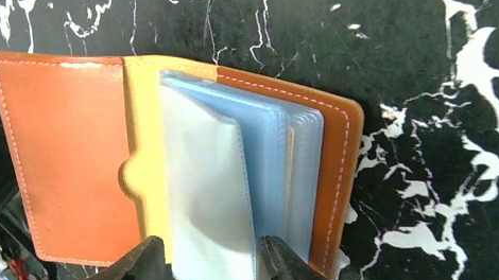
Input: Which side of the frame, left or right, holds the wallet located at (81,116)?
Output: Left
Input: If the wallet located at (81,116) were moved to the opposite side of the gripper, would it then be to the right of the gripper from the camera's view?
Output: Yes
